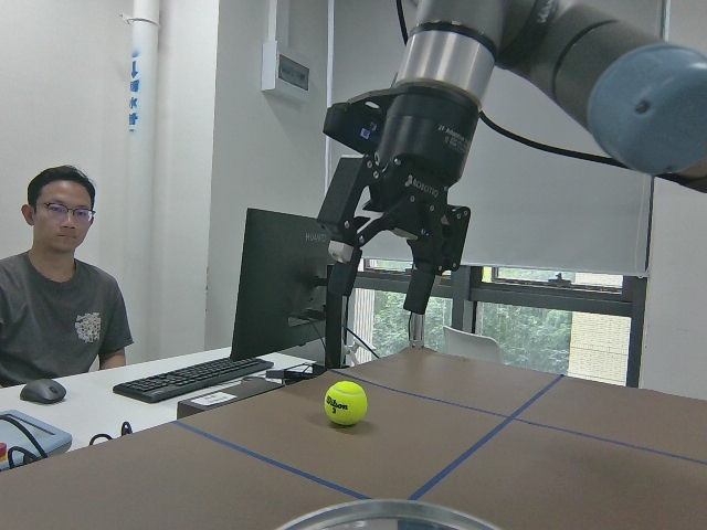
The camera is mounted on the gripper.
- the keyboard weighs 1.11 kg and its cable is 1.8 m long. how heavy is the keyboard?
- 1.11 kg
- Quick one: depth of the seated operator at x=61, y=287? A rough figure will do. Reply in plain English.
- Roughly 157 cm.
- Find the depth of the point at x=482, y=373. A rough figure will do. Reply in plain English.
- Estimated at 118 cm.
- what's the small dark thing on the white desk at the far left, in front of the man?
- a computer mouse
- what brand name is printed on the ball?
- wilson
- What's the 3D distance the seated operator at x=61, y=287 to the keyboard at x=189, y=377? A rough figure will do. Reply in plain English.
- I'd say 57 cm.
- distance camera the keyboard at x=189, y=377
A rough figure will do. Reply in plain English.
- Somewhere near 133 cm.
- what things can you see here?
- a robot arm with a gripper, a tennis ball, a man, a monitor, a keyboard, a mouse, a brown table with blue lines and a window.
